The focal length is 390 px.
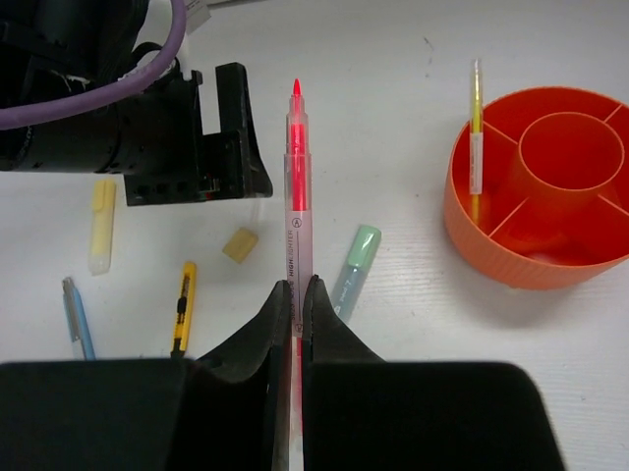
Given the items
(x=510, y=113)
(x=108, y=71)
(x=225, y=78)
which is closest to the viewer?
(x=108, y=71)

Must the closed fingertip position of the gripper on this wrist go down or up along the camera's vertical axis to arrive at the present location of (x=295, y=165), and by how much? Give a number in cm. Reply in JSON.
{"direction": "up", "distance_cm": 4.5}

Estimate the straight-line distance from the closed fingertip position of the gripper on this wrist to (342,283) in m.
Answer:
0.223

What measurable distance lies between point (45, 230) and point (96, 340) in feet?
0.562

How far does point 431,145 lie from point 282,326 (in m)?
0.359

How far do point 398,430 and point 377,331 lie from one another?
1.097 feet

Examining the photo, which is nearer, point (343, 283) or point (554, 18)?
point (343, 283)

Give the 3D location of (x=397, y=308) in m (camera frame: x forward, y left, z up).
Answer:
(0.357, -0.075, -0.065)

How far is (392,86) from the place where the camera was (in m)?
0.447

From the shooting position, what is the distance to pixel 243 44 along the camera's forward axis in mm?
522

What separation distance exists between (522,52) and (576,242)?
246mm

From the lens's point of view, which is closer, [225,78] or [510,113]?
[225,78]

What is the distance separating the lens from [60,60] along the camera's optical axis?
0.582 feet

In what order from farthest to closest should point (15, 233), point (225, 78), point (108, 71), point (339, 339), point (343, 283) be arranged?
point (15, 233), point (343, 283), point (225, 78), point (108, 71), point (339, 339)

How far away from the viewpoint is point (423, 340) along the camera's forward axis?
1.123 ft

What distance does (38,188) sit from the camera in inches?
19.87

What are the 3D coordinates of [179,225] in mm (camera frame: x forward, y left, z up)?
(439, 155, 15)

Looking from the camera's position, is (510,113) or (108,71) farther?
(510,113)

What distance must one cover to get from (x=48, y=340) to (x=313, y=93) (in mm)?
409

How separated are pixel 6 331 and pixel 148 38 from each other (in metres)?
0.407

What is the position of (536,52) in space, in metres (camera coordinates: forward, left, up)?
(0.424, -0.243, 0.206)

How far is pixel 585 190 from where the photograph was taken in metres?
0.244

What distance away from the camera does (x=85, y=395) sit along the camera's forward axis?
0.106 ft

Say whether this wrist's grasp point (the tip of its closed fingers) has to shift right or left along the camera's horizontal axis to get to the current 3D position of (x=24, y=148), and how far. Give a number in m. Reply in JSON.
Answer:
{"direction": "left", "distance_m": 0.131}

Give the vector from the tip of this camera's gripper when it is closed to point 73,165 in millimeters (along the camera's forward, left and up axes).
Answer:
(59, 127, 59)

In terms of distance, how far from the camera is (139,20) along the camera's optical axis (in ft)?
0.620

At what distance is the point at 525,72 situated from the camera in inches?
16.47
